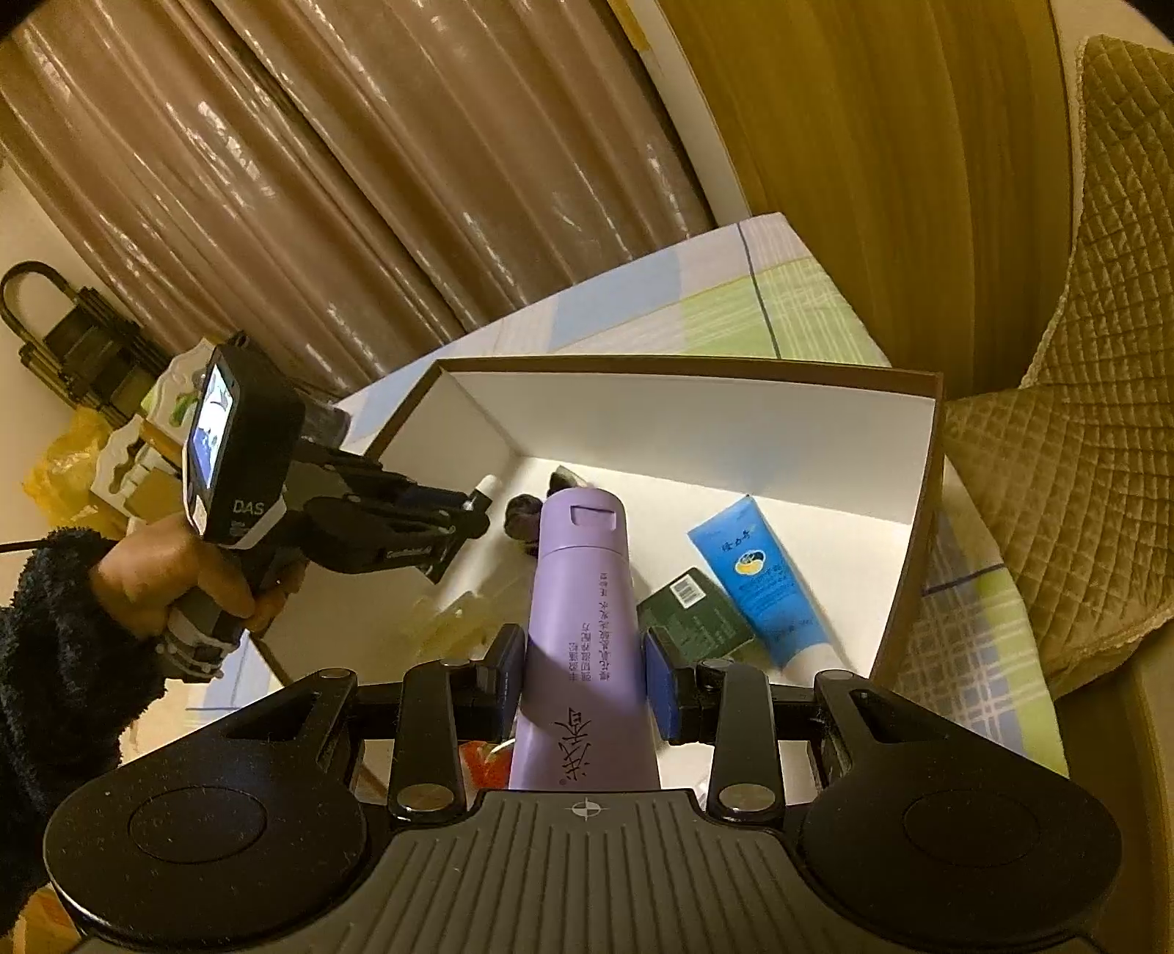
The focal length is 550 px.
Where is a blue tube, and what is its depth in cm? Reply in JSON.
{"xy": [735, 541], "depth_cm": 31.2}
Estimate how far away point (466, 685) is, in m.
0.096
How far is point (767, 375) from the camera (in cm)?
23.6
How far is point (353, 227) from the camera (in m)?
1.313
